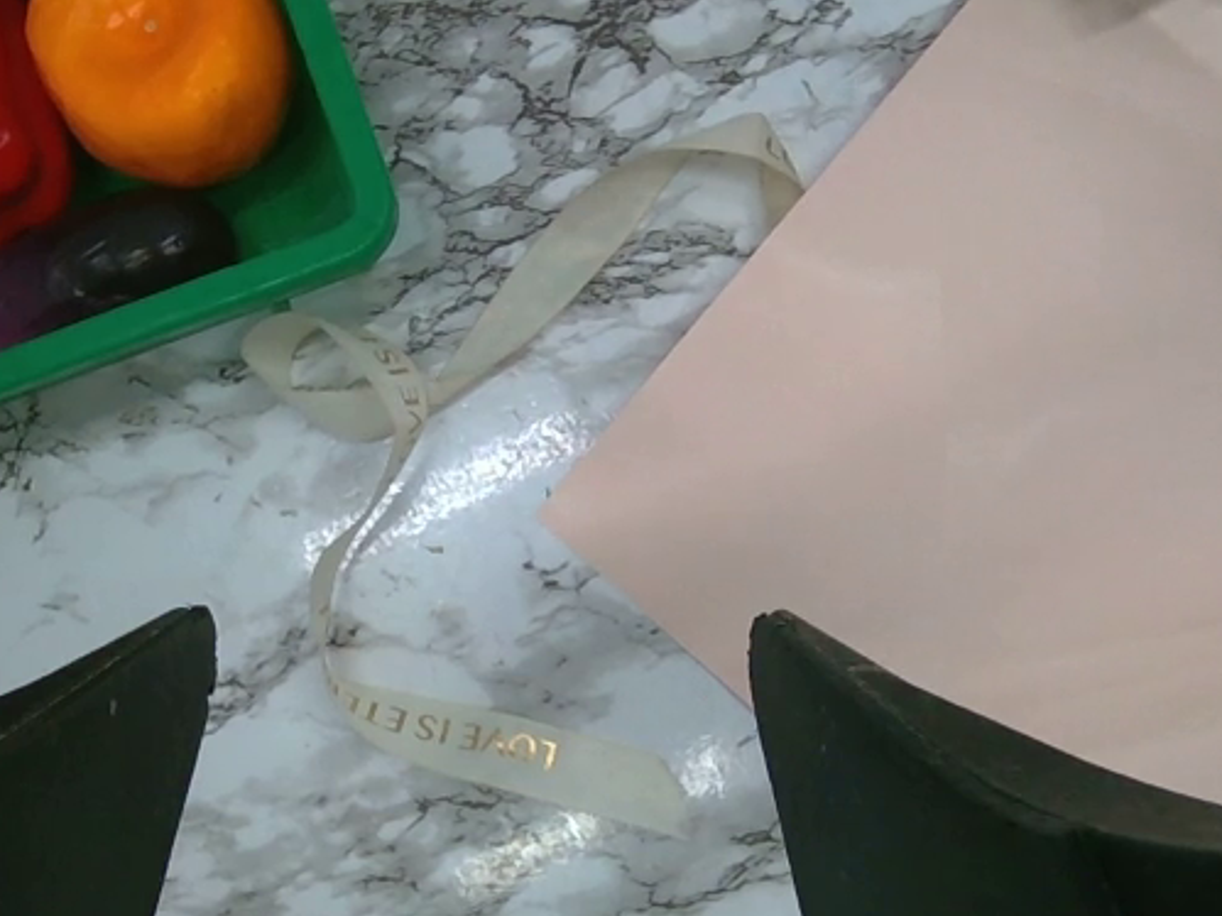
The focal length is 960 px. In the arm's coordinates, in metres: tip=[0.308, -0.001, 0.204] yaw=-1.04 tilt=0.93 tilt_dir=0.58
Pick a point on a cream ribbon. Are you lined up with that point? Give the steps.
Cream ribbon: at (481, 745)
Spot straight below the gripper: (531, 595)
Offset right in the picture ~ -0.018 m
Offset up in the picture ~ -0.052 m
Picture right, in the arm's axes = (cos(yaw), sin(yaw)) = (cos(-1.04), sin(-1.04)) = (0.506, -0.862)
Picture up, in the arm's axes = (-sin(yaw), cos(yaw)) = (0.862, 0.506)
Move = offset right * picture right + offset up * picture up = -0.018 * (0.506, -0.862) + (-0.052) * (0.862, 0.506) = (-0.054, -0.011) m
Goal = tip + move = (0.308, -0.001) + (-0.054, -0.011) = (0.254, -0.012) m
Distance to move = sqrt((-0.054)**2 + (-0.011)**2) = 0.055 m
Lined up (within 0.02 m)? 0.055 >= 0.02, so no
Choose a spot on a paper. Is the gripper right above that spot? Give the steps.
Paper: at (978, 427)
Spot straight below the gripper: (531, 595)
Offset right in the picture ~ 0.153 m
Offset up in the picture ~ 0.057 m
Picture right, in the arm's axes = (cos(yaw), sin(yaw)) = (cos(-1.04), sin(-1.04)) = (0.506, -0.862)
Picture up, in the arm's axes = (-sin(yaw), cos(yaw)) = (0.862, 0.506)
Move = offset right * picture right + offset up * picture up = 0.153 * (0.506, -0.862) + 0.057 * (0.862, 0.506) = (0.127, -0.103) m
Goal = tip + move = (0.308, -0.001) + (0.127, -0.103) = (0.435, -0.104) m
Distance to move = sqrt(0.127**2 + (-0.103)**2) = 0.164 m
Lined up (within 0.02 m)? 0.164 >= 0.02, so no
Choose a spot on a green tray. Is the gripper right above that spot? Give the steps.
Green tray: at (312, 211)
Spot straight below the gripper: (531, 595)
Offset right in the picture ~ -0.077 m
Offset up in the picture ~ 0.134 m
Picture right, in the arm's axes = (cos(yaw), sin(yaw)) = (cos(-1.04), sin(-1.04)) = (0.506, -0.862)
Picture up, in the arm's axes = (-sin(yaw), cos(yaw)) = (0.862, 0.506)
Move = offset right * picture right + offset up * picture up = -0.077 * (0.506, -0.862) + 0.134 * (0.862, 0.506) = (0.077, 0.134) m
Goal = tip + move = (0.308, -0.001) + (0.077, 0.134) = (0.385, 0.133) m
Distance to move = sqrt(0.077**2 + 0.134**2) = 0.155 m
Lined up (within 0.02 m)? 0.155 >= 0.02, so no
